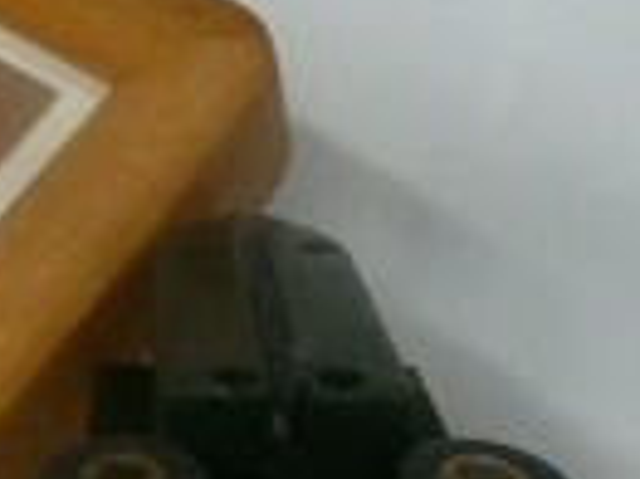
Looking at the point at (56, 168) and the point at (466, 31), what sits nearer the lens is the point at (56, 168).
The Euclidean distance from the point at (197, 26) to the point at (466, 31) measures 78 mm.
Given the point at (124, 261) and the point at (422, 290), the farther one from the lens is the point at (422, 290).
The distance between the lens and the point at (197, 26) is 111 mm.
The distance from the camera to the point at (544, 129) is 176 mm.
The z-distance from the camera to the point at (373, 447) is 80 mm.
